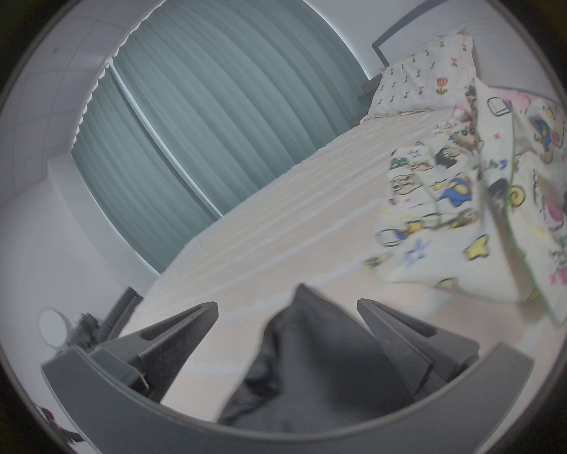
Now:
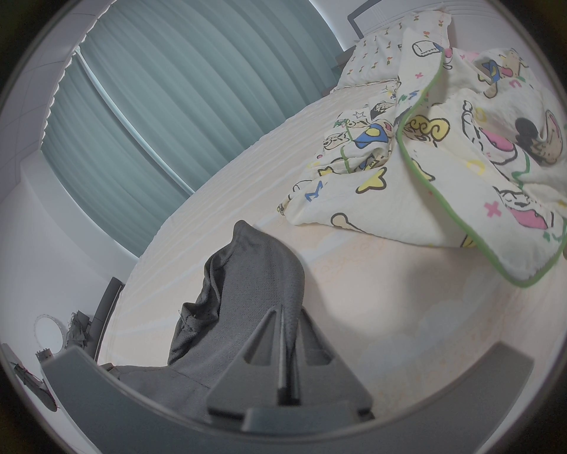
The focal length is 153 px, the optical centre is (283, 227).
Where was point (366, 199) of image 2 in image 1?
[476, 266]
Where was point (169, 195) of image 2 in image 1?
[197, 215]
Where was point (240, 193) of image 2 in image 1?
[291, 228]
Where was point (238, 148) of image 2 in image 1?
[268, 174]
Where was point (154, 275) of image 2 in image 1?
[184, 302]
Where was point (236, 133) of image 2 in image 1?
[266, 160]
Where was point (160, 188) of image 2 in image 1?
[188, 207]
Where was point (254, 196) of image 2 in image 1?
[314, 235]
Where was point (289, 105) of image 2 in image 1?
[319, 135]
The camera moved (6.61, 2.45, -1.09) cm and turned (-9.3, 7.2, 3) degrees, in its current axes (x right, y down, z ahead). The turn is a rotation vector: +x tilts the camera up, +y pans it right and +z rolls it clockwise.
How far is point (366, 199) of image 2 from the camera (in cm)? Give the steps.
Same point in image 1: (476, 266)
Lens distortion: too large to triangulate
Depth ≈ 8.2 cm
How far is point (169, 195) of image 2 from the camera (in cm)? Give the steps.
Same point in image 1: (197, 215)
Lens distortion: too large to triangulate
Depth ≈ 128.2 cm
